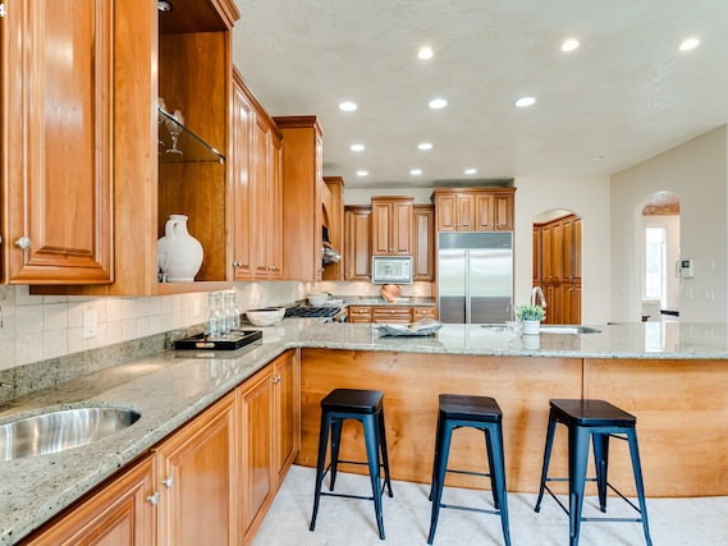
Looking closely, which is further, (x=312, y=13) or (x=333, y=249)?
(x=333, y=249)

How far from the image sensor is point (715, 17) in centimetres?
237

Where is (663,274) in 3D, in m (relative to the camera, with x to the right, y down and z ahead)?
(6.69, 0.03, 8.89)

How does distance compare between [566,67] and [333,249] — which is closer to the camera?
[566,67]

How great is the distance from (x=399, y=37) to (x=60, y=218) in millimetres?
2241

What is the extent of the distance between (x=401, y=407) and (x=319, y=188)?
2.17 m

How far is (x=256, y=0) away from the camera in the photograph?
2.18m

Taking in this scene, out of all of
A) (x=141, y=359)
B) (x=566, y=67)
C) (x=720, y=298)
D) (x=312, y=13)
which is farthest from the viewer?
(x=720, y=298)

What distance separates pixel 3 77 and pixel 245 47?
1.98 metres

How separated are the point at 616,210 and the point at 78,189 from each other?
6788 mm

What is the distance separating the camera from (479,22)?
2384 mm

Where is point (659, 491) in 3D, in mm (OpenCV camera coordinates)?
(1715, 1271, 2309)

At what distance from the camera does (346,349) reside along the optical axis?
2455 mm

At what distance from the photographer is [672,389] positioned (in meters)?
2.29

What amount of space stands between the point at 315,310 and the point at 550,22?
347 centimetres

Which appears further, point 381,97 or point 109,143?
point 381,97

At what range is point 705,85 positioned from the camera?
3215 millimetres

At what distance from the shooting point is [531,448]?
2360mm

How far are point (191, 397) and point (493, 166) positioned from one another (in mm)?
5272

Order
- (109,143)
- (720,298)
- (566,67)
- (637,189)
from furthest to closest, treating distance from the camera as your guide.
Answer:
(637,189) → (720,298) → (566,67) → (109,143)

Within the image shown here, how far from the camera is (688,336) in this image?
98.4 inches

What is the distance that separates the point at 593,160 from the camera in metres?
5.30

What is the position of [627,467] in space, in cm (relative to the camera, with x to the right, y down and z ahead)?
(153, 113, 230)
